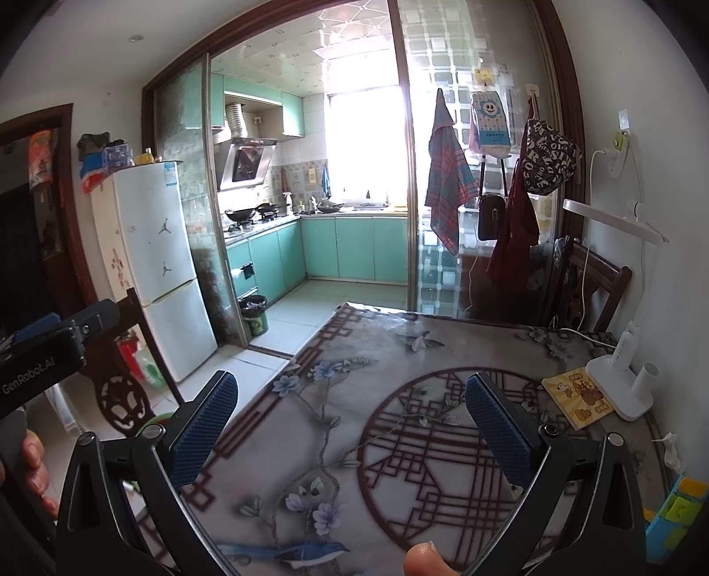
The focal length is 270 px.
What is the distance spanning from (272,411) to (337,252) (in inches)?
101.02

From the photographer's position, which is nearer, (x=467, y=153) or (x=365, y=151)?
(x=467, y=153)

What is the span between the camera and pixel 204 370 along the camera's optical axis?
1708 millimetres

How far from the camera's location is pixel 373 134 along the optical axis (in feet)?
9.064

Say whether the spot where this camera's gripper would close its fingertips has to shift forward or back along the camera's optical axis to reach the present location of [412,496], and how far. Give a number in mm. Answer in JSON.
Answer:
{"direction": "forward", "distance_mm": 167}

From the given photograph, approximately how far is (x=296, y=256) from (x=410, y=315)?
7.700 ft

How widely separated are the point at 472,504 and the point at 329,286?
2797 millimetres

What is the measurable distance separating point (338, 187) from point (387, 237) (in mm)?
1036

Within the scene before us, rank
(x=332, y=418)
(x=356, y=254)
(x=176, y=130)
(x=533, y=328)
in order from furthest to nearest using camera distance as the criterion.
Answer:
(x=356, y=254) → (x=176, y=130) → (x=533, y=328) → (x=332, y=418)

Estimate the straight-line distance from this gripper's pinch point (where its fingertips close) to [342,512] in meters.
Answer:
0.309

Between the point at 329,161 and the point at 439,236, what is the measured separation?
8.134ft

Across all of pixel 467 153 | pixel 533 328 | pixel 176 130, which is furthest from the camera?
pixel 176 130

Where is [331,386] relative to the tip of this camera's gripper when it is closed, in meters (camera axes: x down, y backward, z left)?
(0.160, -0.404, 0.039)

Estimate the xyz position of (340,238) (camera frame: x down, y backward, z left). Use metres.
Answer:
(-0.556, -2.866, 0.099)

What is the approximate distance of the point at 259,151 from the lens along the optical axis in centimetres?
253.6

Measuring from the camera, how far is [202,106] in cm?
126.8

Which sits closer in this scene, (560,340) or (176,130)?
(560,340)

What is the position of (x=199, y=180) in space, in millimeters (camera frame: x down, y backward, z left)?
(-749, -1538, 1021)

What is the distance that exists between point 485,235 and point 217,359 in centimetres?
192.3

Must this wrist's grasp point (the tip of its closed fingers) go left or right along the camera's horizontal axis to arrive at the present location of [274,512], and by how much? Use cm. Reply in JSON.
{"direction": "left", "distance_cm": 10.7}

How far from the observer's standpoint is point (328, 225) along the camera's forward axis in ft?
9.345

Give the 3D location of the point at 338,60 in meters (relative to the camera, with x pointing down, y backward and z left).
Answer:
(-2.130, -1.851, 0.106)

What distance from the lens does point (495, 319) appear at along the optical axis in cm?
116.0

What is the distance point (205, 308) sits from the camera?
2.004 m

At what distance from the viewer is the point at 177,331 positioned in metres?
1.557

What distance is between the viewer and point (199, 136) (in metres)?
1.397

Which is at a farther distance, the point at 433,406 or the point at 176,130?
the point at 176,130
